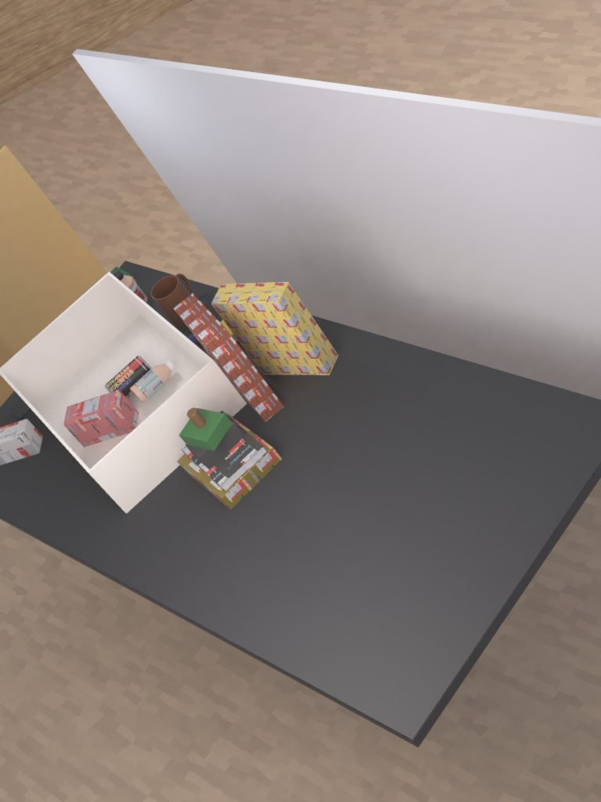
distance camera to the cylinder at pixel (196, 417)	3.44 m
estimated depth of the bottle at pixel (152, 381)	3.85 m
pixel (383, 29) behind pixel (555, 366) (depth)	2.20 m
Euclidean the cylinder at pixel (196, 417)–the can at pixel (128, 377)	0.50 m
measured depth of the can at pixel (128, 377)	3.88 m
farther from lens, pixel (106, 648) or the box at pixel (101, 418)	Pixel (106, 648)
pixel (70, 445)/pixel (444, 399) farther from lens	Pixel (70, 445)
